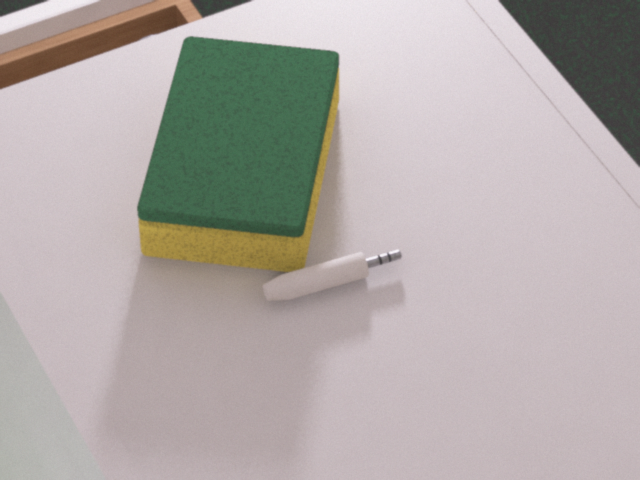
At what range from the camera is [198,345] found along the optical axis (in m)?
0.801

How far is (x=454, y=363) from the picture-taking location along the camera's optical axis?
2.610ft

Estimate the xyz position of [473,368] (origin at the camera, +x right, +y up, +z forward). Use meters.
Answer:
(0.053, -0.044, 0.794)

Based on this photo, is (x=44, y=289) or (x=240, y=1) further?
(x=240, y=1)

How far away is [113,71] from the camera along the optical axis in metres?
0.893

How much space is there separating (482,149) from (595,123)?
45mm

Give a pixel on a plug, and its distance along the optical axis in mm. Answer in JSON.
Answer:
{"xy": [324, 275], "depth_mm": 812}

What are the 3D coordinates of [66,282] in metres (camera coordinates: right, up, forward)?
(-0.090, -0.015, 0.821)

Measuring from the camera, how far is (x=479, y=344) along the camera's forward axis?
2.628 ft

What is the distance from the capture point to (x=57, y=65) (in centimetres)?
121.7

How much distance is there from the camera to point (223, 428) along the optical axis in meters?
0.777

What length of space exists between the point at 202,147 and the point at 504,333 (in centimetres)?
12.8

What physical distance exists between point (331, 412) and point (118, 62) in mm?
190

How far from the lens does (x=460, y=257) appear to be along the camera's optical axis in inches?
32.60

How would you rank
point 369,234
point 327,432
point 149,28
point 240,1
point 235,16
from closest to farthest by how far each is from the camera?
point 327,432
point 369,234
point 235,16
point 149,28
point 240,1

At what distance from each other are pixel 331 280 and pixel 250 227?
35 mm

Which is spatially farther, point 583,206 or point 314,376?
point 583,206

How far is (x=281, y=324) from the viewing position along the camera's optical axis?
2.649 feet
